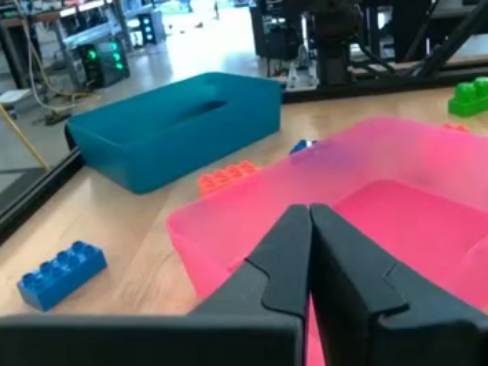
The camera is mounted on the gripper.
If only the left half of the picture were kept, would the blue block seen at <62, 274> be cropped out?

no

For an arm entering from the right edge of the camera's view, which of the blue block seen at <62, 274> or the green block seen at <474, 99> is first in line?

the green block

